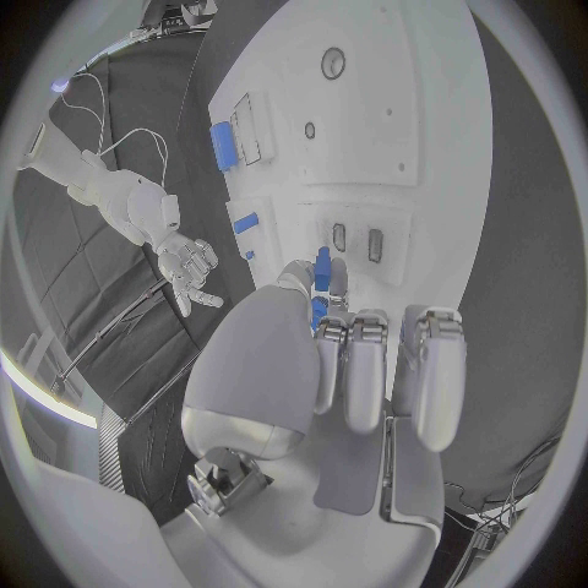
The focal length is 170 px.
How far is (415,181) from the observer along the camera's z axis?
8.4 cm

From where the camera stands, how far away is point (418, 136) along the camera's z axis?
0.247 ft

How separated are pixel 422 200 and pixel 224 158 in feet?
0.853

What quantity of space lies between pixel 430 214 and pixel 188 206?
3.673ft

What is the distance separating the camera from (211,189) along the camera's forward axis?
387 millimetres

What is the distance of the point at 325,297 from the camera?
0.221 m

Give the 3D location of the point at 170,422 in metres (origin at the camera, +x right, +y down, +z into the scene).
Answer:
(-0.757, 0.616, 0.715)

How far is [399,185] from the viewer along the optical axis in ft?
0.298

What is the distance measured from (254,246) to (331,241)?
17.2 centimetres

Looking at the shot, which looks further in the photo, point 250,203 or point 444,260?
point 250,203

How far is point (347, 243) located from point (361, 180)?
0.050 metres

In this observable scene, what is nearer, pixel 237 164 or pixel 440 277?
pixel 440 277

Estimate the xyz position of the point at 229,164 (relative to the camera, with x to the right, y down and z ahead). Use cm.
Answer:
(-10.5, -16.4, 21.9)

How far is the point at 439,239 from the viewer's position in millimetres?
91

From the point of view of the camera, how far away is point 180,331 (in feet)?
3.190

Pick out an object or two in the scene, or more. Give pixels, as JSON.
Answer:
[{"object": "small blue peg", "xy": [322, 268]}]

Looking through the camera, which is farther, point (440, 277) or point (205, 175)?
point (205, 175)

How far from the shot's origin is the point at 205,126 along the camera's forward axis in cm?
27.3
